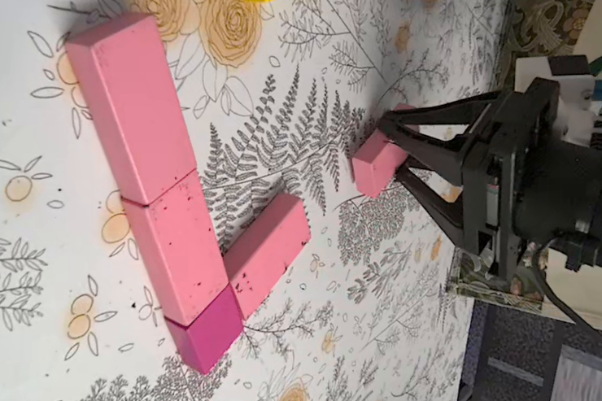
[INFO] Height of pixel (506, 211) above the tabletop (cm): 10
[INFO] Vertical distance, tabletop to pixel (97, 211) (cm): 0
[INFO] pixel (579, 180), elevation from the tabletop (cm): 13
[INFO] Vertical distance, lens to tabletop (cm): 17
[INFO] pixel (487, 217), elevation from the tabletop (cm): 9
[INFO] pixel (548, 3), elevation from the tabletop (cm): 4
